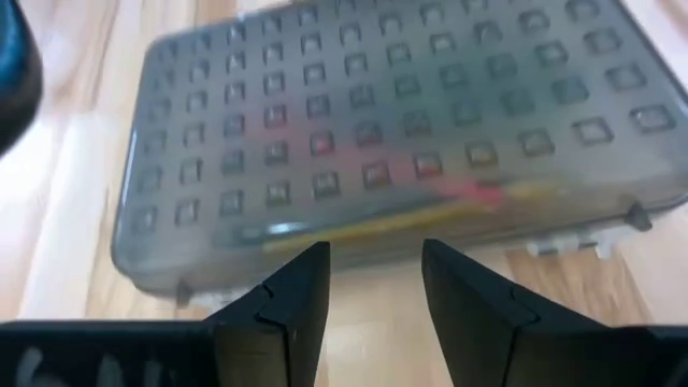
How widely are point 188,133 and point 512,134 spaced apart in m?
0.120

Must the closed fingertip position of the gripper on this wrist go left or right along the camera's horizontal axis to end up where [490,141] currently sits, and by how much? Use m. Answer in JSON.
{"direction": "right", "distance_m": 0.036}

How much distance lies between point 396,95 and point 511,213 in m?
0.057

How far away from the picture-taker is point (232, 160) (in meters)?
0.128

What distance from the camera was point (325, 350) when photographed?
15.9 centimetres

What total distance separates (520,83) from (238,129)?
0.103 metres

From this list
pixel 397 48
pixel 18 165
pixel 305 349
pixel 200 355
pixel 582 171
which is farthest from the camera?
pixel 18 165

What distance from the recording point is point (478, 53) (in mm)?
127

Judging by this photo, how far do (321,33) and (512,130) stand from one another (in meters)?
0.088

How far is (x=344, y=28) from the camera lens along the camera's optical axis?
0.481 feet

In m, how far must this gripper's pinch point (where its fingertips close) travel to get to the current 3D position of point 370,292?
0.063

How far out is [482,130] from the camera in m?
0.114

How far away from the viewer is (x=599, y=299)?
146mm

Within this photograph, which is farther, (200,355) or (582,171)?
(582,171)

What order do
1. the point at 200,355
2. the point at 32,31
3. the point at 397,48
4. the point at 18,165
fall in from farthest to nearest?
the point at 32,31 → the point at 18,165 → the point at 397,48 → the point at 200,355

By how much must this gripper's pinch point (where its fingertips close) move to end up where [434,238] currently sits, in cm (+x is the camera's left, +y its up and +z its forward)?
(-1.8, 0.6, 0.3)

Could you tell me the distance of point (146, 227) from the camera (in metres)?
0.124

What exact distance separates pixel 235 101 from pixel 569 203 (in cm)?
12.5

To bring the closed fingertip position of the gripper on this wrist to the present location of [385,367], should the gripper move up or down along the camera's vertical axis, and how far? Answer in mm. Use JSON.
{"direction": "down", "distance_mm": 55}

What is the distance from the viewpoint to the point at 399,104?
12.4 cm

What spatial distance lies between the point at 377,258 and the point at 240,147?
0.065m

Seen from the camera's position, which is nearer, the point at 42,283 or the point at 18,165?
the point at 42,283

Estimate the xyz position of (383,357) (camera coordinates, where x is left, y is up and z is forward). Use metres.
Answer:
(-0.016, -0.071, 0.153)

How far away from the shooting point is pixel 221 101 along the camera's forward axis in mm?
142

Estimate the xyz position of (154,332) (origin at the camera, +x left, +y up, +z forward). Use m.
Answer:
(0.019, -0.014, 0.034)

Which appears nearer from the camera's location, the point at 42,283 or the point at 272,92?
the point at 272,92

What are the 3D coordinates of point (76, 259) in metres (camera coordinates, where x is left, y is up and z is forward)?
(0.162, -0.038, 0.207)
